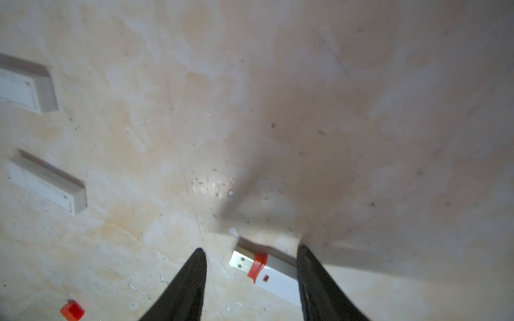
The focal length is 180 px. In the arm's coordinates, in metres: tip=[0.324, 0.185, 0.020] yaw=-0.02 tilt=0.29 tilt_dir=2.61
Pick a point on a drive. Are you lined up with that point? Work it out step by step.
Drive: pixel (273, 273)
Where the gripper would land: (257, 241)
Error right in the picture: about 0.011 m
Error up in the picture: about -0.016 m
Picture right, in the arm's axes = (cos(yaw), sin(yaw)) = (cos(-0.02), sin(-0.02)) = (1.000, -0.020)
Picture up, in the arm's axes = (-sin(yaw), cos(yaw)) = (0.020, 1.000)
Move = error right * picture right + error up * picture up = 0.011 * (1.000, -0.020) + (-0.016) * (0.020, 1.000) = (0.011, -0.016) m
New position = tip + move = (0.324, 0.185) + (0.011, -0.016) = (0.335, 0.169) m
Distance to move = sqrt(0.011^2 + (-0.016)^2) = 0.019 m
Lined up (within 0.02 m)? 0.019 < 0.02, so yes
